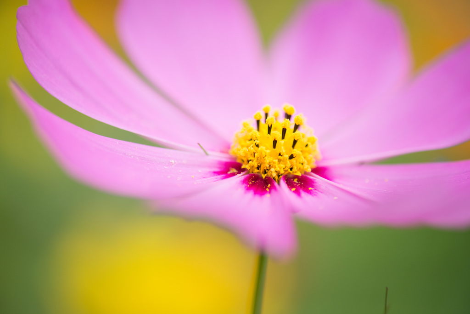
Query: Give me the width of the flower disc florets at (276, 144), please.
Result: 1.2 centimetres wide.
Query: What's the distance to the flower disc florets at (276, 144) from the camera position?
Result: About 8.4 centimetres from the camera.
